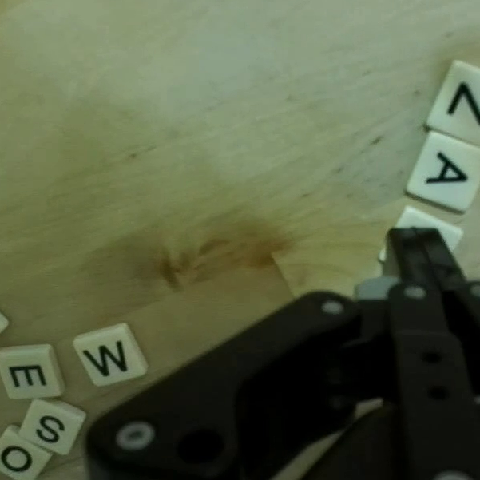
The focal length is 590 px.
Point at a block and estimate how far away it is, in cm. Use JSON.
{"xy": [451, 165], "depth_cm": 16.3}
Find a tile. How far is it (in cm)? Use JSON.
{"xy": [477, 96], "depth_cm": 15.6}
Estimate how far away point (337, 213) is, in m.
0.173
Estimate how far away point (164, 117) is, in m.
0.166
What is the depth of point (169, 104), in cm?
16.4
